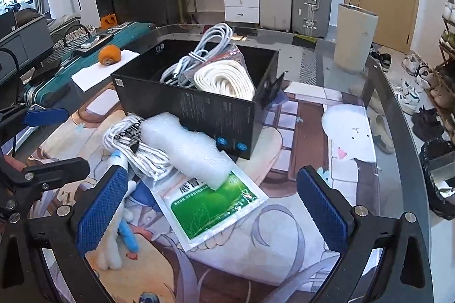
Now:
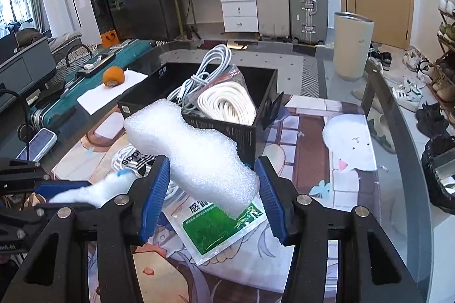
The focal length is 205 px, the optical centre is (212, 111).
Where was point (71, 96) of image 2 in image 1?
[66, 74]
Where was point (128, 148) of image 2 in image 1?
[121, 123]
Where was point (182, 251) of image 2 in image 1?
[169, 235]
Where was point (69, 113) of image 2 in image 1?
[62, 92]
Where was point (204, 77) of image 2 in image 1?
[203, 54]
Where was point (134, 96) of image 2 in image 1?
[129, 69]
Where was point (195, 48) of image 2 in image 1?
[194, 34]
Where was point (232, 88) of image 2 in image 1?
[231, 66]
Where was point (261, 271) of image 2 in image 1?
[254, 261]
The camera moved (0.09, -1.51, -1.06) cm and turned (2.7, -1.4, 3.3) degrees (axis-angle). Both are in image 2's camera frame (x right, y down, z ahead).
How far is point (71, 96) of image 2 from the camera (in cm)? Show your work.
Match in image 1: (66, 74)
Lens distortion: too large to triangulate
Depth by eye ≈ 48.7 cm
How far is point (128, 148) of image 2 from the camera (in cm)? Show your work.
Match in image 1: (121, 123)
Lens distortion: too large to triangulate
Depth by eye ≈ 23.6 cm
